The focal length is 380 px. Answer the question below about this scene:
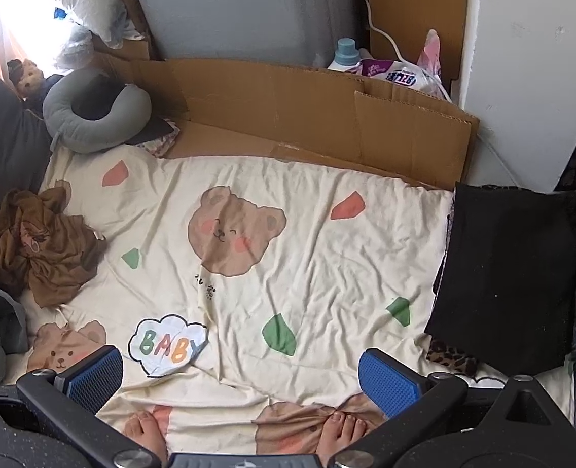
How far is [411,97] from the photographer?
0.661 m

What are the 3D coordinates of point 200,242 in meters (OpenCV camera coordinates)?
(-0.177, 0.017, 0.751)

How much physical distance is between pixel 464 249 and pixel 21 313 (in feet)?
2.872

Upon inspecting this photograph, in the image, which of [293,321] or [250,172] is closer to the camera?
[293,321]

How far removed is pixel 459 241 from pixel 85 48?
3.276ft

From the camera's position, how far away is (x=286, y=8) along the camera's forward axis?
67.9cm

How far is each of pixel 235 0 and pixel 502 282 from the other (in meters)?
0.745

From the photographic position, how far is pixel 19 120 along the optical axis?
0.785 m

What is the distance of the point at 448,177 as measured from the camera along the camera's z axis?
2.388 ft

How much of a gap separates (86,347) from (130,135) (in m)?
0.545

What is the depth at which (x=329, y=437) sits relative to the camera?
509 millimetres

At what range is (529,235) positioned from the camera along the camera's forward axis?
0.562 m

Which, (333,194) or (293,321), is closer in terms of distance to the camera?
(293,321)

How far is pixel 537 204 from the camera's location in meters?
0.595

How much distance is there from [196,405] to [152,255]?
1.102 feet

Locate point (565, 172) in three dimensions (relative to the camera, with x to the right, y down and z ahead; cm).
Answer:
(55.5, -13.2, 59.4)

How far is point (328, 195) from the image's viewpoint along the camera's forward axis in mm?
786

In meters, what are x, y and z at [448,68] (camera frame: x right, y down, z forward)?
(0.429, -0.437, 0.859)

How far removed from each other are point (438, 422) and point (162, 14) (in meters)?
0.986

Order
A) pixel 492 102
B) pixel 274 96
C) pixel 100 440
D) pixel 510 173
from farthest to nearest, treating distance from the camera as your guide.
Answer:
pixel 274 96
pixel 510 173
pixel 492 102
pixel 100 440

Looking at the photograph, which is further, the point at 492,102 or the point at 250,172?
the point at 250,172

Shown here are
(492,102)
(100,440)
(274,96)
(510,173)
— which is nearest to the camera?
(100,440)

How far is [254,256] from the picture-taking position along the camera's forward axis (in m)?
0.722
